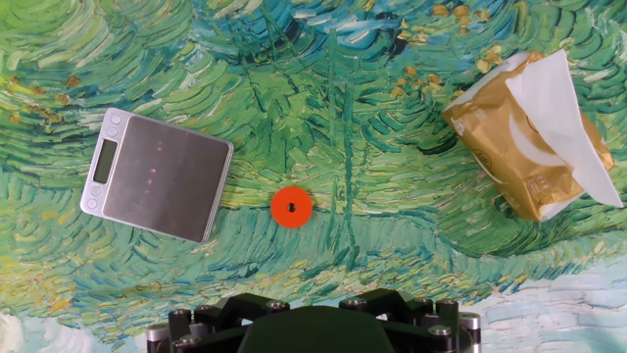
> Longest visible extent of the packet seen at <534, 142>? Round it. Spell it out.
fourteen centimetres
